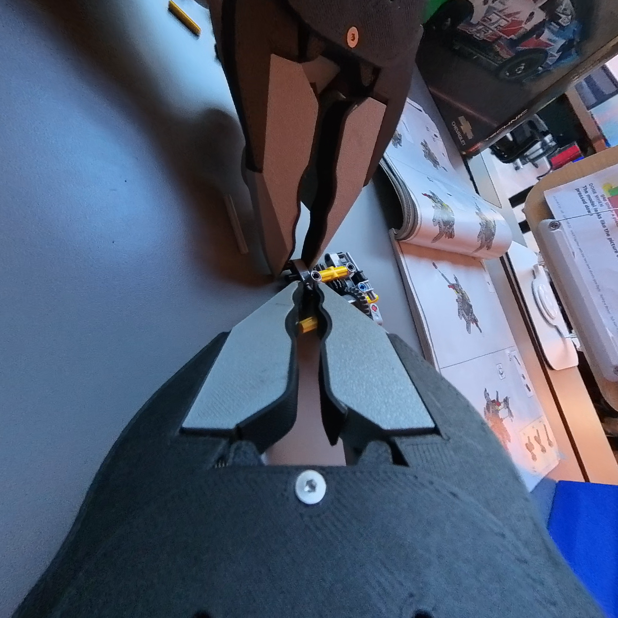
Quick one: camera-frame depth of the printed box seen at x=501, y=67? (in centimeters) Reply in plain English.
Looks like 39.1 cm.

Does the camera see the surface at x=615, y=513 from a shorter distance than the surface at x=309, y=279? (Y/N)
N

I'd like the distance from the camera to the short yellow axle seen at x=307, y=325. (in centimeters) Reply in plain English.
About 14.1 cm.

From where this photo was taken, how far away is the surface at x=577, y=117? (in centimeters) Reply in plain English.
Roughly 124.8 cm.

